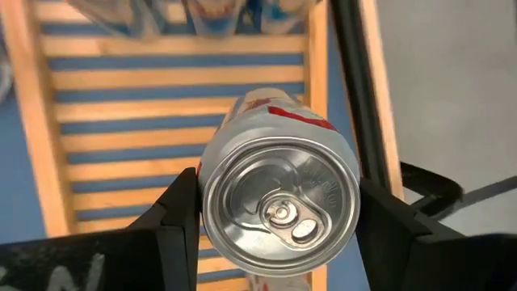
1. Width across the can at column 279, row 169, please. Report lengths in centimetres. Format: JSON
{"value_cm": 6.1}
